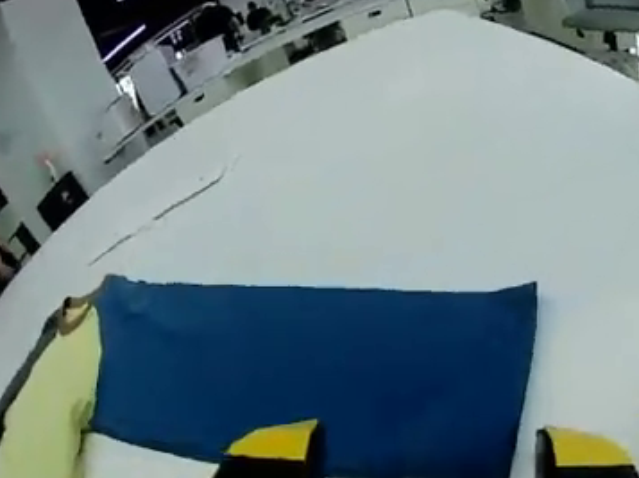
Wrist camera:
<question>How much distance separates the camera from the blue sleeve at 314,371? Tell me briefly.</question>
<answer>The blue sleeve at 314,371 is at a depth of 18.0cm.</answer>
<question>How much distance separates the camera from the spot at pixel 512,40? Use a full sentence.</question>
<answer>The camera is separated from the spot at pixel 512,40 by 43.5cm.</answer>
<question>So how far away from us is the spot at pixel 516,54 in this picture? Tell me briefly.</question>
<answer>The spot at pixel 516,54 sits 38.5cm from the camera.</answer>
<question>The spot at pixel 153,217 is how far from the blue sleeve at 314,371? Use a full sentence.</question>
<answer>The real-world distance between the blue sleeve at 314,371 and the spot at pixel 153,217 is approximately 43.0cm.</answer>
